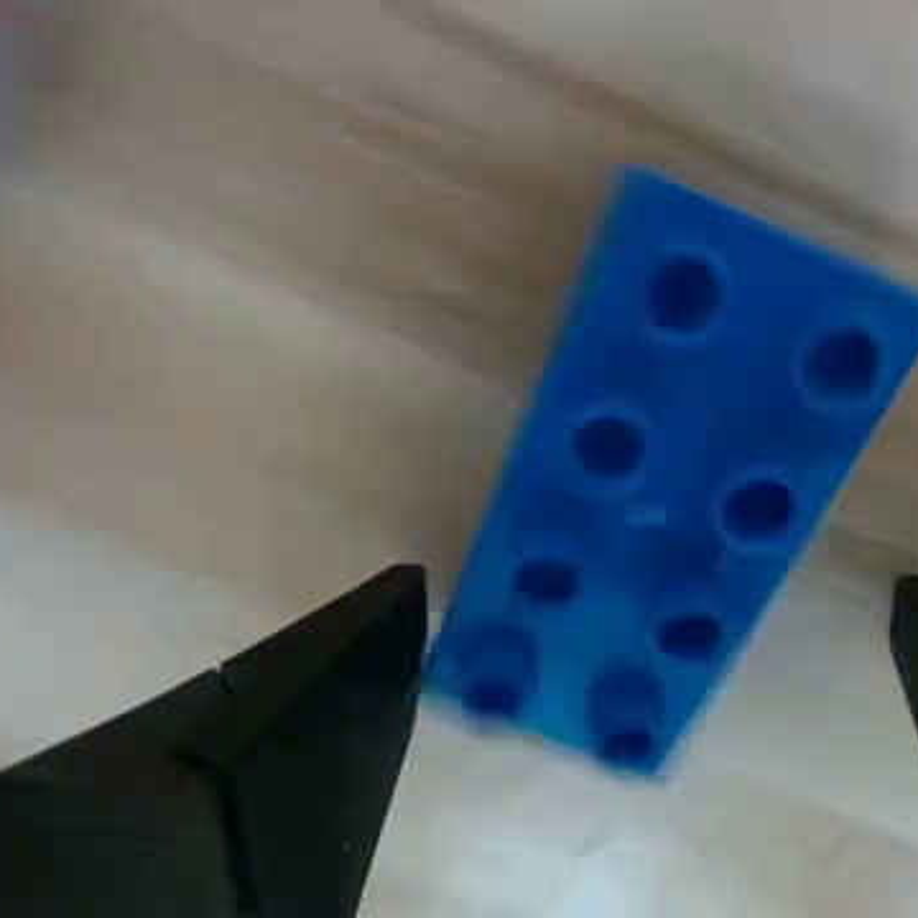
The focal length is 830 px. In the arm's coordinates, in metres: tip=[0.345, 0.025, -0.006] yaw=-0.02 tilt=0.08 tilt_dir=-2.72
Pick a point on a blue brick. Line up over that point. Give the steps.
Blue brick: pixel (674, 473)
Going straight down, the gripper lands at: (663, 603)
Gap right in the picture ≈ 0.000 m
Gap up in the picture ≈ 0.023 m
Picture right, in the arm's axes = (cos(yaw), sin(yaw)) = (cos(-0.02), sin(-0.02)) = (1.000, -0.020)
Picture up, in the arm's axes = (-sin(yaw), cos(yaw)) = (0.020, 1.000)
Move = gap right * picture right + gap up * picture up = 0.000 * (1.000, -0.020) + 0.023 * (0.020, 1.000) = (0.000, 0.023) m
New position = tip + move = (0.345, 0.025) + (0.000, 0.023) = (0.345, 0.048) m
Length of the move = sqrt(0.000^2 + 0.023^2) = 0.023 m
Lined up before the move (within 0.02 m)? 0.023 >= 0.02, so no
